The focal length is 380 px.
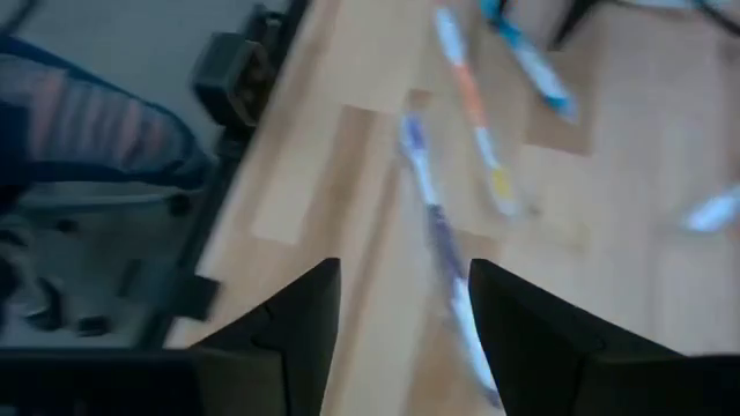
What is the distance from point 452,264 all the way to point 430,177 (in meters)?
0.060

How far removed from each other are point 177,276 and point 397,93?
19.4 centimetres

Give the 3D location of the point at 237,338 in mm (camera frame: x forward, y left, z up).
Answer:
(61, 22, -21)

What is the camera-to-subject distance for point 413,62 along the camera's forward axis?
0.946 feet

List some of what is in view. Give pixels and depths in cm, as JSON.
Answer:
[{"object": "purple toothbrush", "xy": [437, 231], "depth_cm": 23.9}]

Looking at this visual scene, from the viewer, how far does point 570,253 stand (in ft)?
0.768

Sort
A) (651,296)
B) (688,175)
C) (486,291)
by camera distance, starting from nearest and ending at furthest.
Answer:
(486,291)
(651,296)
(688,175)

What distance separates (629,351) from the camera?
0.188ft

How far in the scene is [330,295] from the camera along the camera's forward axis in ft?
0.287

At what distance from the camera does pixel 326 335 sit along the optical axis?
8.6 centimetres

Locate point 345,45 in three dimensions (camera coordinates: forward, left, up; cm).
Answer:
(29.6, 1.9, 13.0)

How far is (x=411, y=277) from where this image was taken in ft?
0.757

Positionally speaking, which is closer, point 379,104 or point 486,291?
point 486,291

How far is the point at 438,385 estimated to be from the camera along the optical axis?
209 millimetres

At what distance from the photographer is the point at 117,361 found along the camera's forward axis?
3.5cm

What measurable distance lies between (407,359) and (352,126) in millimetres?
159

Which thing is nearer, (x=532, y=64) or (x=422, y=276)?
(x=422, y=276)

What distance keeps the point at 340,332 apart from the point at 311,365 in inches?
5.93
